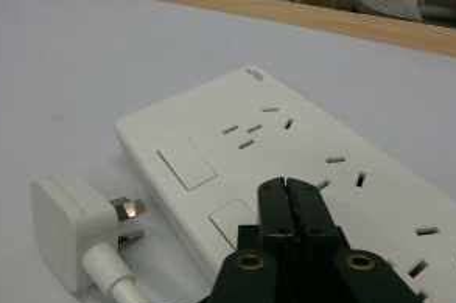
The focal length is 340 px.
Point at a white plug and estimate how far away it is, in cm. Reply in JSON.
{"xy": [77, 218], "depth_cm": 10.9}
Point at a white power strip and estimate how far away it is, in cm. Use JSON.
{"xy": [237, 134], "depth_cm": 15.1}
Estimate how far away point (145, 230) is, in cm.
14.9
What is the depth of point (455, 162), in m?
0.17
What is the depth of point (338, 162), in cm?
13.8
